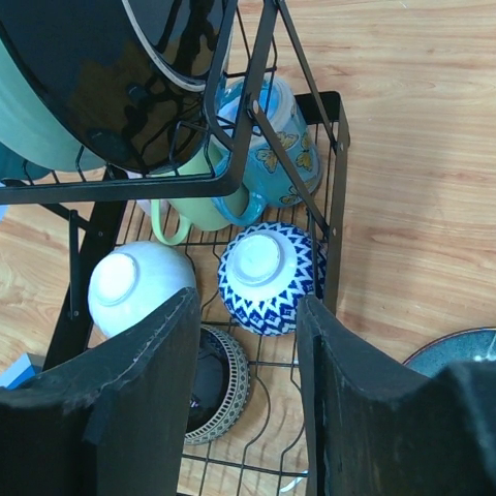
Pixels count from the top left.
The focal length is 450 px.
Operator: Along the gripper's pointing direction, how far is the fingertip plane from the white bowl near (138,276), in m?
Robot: Looks like 0.172 meters.
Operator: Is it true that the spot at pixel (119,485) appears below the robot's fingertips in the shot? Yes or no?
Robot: Yes.
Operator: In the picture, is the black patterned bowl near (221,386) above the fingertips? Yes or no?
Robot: No.
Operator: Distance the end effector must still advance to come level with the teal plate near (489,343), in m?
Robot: 0.089 meters more.
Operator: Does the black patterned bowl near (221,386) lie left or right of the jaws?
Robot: The answer is left.
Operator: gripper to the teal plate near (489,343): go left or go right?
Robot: From what I can see, right.
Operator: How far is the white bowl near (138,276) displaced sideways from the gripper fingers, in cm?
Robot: Best guess: 11.7 centimeters to the left.
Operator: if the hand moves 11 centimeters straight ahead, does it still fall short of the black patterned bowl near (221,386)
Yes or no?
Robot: No
